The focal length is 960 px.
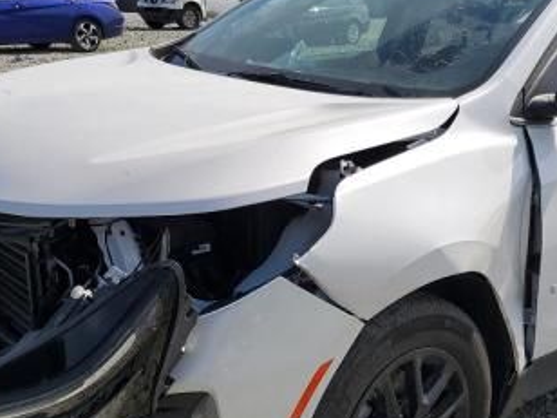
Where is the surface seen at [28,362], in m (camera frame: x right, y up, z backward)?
(-0.56, -0.35, -2.20)

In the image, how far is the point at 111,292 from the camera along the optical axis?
7.32 feet

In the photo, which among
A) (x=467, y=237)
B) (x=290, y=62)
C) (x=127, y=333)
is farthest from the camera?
(x=290, y=62)

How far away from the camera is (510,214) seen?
9.22 ft

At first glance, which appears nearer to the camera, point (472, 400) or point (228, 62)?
point (472, 400)

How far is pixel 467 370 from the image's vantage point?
281cm

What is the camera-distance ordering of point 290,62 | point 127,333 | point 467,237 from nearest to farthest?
point 127,333, point 467,237, point 290,62

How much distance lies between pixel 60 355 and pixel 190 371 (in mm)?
289

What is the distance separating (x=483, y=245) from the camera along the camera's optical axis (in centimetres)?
272

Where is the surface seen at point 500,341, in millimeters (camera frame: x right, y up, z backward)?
(696, -415, -2945)

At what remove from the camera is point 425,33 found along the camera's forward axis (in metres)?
3.25

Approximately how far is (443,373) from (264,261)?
2.41 ft

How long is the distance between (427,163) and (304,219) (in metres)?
0.44

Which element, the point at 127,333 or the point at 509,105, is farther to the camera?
the point at 509,105

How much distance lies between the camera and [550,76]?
3041 millimetres

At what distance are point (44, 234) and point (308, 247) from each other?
64 cm

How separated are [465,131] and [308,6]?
122 cm

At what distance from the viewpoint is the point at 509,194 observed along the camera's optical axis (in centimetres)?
280

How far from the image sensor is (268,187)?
7.66 feet

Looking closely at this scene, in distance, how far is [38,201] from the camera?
7.77 feet

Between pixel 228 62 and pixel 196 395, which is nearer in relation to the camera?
pixel 196 395

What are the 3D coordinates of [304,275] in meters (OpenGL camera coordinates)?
(0.06, -0.16, -2.33)

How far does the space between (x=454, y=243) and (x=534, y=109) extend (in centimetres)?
57
